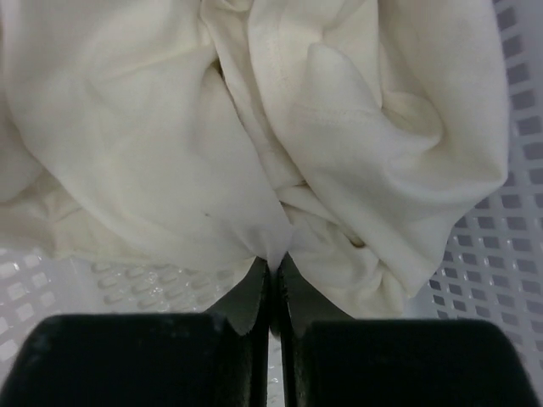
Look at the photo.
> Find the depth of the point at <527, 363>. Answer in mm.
164 mm
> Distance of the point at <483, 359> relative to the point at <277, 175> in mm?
128 mm
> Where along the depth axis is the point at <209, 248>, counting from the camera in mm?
154 mm
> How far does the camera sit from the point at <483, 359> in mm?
31 mm
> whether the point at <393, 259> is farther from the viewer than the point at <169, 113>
yes
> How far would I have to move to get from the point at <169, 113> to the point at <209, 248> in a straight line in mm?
61 mm
